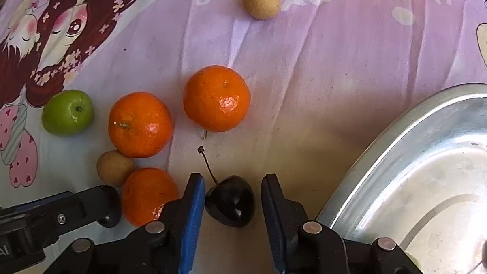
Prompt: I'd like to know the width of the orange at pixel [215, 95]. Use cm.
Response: 3.6

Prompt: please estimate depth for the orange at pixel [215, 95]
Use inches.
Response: 5.0

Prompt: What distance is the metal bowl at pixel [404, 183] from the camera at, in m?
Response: 0.110

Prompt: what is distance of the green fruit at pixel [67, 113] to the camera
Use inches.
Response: 6.0

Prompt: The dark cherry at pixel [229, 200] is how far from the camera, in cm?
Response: 11.7

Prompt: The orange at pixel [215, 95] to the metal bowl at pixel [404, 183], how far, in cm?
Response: 11.6

